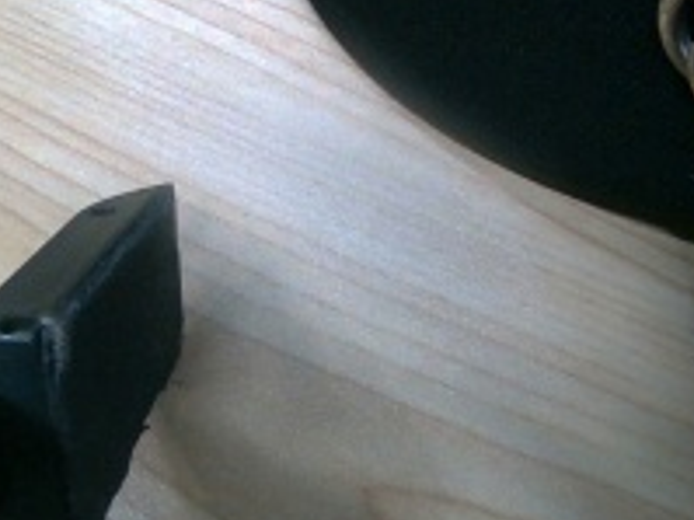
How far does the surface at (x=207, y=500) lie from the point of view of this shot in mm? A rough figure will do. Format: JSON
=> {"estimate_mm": 99}
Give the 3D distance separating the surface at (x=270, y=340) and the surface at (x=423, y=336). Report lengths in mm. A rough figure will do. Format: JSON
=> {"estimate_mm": 21}
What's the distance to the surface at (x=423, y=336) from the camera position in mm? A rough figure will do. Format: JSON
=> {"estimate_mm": 107}
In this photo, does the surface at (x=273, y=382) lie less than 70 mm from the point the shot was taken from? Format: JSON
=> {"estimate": false}
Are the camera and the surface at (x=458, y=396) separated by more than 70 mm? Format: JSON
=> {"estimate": true}
